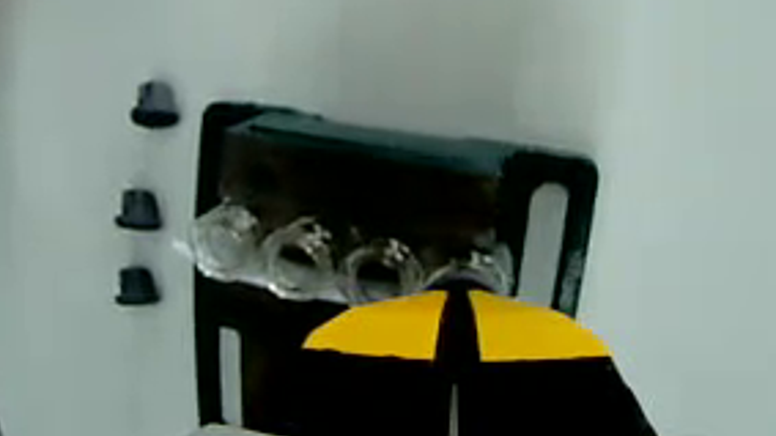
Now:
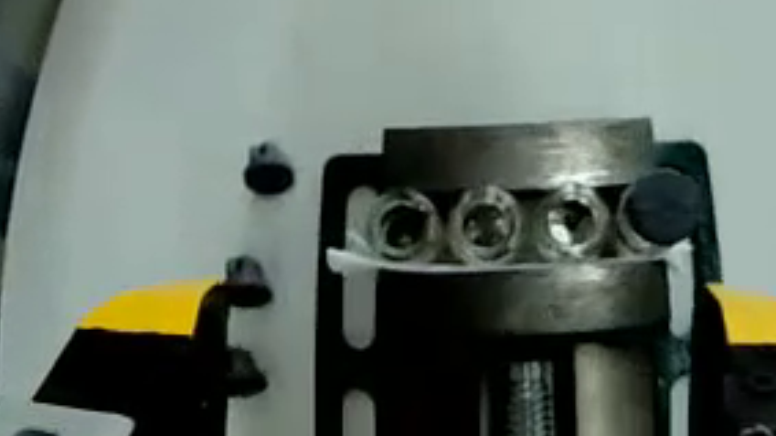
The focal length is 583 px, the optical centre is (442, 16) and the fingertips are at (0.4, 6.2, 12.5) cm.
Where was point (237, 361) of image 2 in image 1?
[132, 279]
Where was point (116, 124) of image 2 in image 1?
[39, 36]
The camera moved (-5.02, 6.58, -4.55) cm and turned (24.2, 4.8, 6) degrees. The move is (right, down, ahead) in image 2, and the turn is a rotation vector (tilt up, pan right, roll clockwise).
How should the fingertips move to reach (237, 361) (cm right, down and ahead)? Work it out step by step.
In image 1: (132, 279)
Lens distortion: too large to triangulate
Estimated depth ≈ 16.4 cm
Right of the camera ≈ -7.0 cm
Down from the camera ≈ 11.7 cm
From the fingertips = (right, down, depth) - fingertips = (-7.0, 11.7, 16.4) - (0.4, 6.2, 12.5) = (-7.4, 5.5, 3.9) cm
Between the fingers? no
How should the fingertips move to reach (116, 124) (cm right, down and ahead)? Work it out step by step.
In image 1: (39, 36)
Lens distortion: noticeable, but triangulation still works here
Without the rotation = (39, 36) rotated by (-24.2, -4.8, -6) degrees = (-82, 371)
Disparity in y = 371 - 124 = 247 px
Pixels from centre = 371 - 16 = 355 px
Depth = (focal length * move down - pixels from centre * move ahead) / disparity = (583 * 6.58 - 355 * (-4.55)) / 247 = (3836.14 - (-1615.25)) / 247 = 5451.39 / 247 = 22.1 cm
Right of the camera ≈ -14.1 cm
Down from the camera ≈ 4.7 cm
From the fingertips = (right, down, depth) - fingertips = (-14.1, 4.7, 22.1) - (0.4, 6.2, 12.5) = (-14.5, -1.5, 9.6) cm
Between the fingers? no
